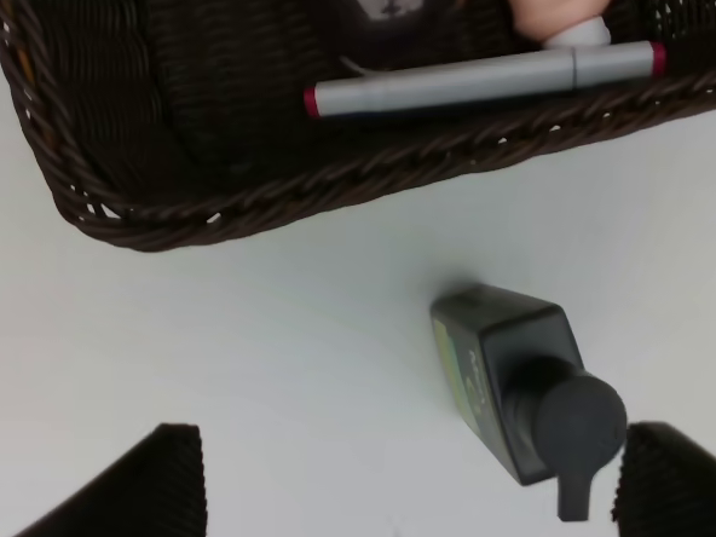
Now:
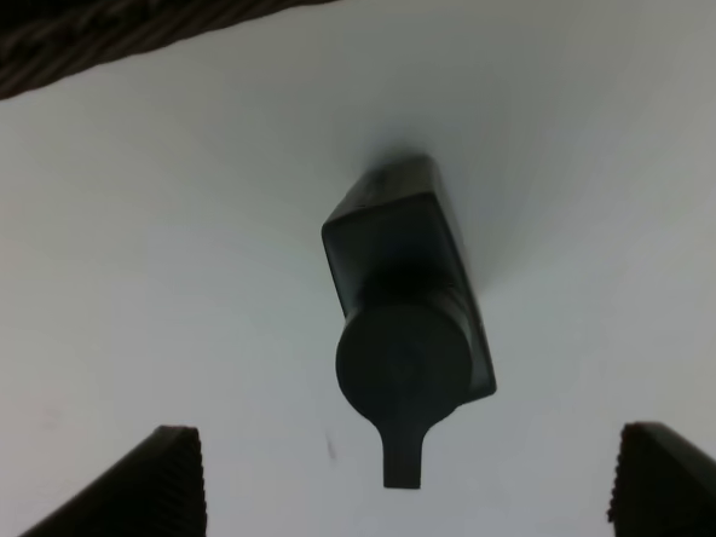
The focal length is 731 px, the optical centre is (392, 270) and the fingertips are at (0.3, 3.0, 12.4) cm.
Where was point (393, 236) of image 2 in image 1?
[533, 339]
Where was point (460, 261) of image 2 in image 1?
[579, 356]
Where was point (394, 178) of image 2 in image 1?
[487, 298]
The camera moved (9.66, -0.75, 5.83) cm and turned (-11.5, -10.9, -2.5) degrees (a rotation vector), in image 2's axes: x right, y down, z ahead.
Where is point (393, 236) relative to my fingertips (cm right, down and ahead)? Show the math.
Same point in image 1: (533, 339)
Lens distortion: small
Corrected for the turn = (533, 339) rotated by (11.5, 10.9, 2.5) degrees = (685, 201)
Parallax in x = 685 - 393 = 292 px
Pixels from centre = 685 - 392 = 293 px
Depth = (focal length * move right - pixels from centre * move ahead) / parallax = (731 * 9.66 - 293 * 5.83) / 292 = (7061.46 - 1708.19) / 292 = 5353.27 / 292 = 18.3 cm
Right of the camera = (x - centre x) * depth / focal length = (393 - 392) * 18.3 / 731 = 0.0 cm
Down from the camera = (y - centre y) * depth / focal length = (236 - 270) * 18.3 / 731 = -0.9 cm
Offset = (right, down, depth) - fingertips = (0.0, -0.9, 18.3) - (0.3, 3.0, 12.4) = (-0.3, -3.9, 5.9) cm
Would the fingertips close on that exact spot? no
